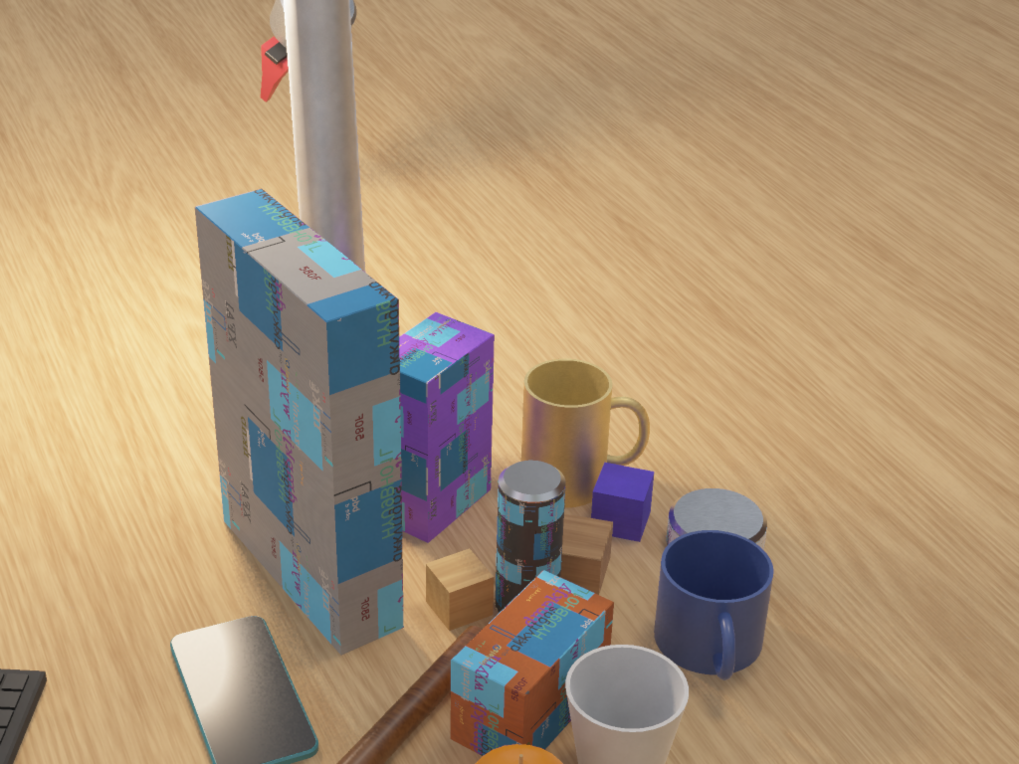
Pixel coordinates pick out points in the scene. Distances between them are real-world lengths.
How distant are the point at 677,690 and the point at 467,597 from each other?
0.213m

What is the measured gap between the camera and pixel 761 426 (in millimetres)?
1553

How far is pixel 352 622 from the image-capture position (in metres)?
1.260

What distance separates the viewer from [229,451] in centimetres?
134.1

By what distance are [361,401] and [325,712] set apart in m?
0.249

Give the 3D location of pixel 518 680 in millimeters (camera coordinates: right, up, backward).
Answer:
(7, -213, -1136)

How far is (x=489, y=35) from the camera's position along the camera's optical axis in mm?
2391

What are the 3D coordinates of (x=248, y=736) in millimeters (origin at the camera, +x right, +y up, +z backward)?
(-194, -263, -1185)

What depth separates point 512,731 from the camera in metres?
1.150

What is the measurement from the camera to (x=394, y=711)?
3.892ft

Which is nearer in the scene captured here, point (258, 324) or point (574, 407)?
point (258, 324)

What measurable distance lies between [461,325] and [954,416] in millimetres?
528

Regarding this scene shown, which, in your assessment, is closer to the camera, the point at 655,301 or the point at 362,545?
the point at 362,545

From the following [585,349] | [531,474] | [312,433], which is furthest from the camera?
[585,349]

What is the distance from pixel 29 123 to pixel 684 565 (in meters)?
1.203

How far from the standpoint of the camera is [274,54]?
1670mm

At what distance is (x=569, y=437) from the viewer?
139.5cm
